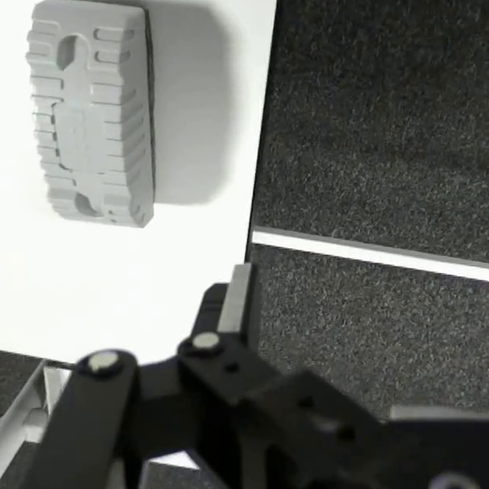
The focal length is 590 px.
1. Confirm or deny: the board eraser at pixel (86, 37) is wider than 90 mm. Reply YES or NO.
NO
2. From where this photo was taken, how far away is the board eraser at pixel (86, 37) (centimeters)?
About 30 cm.
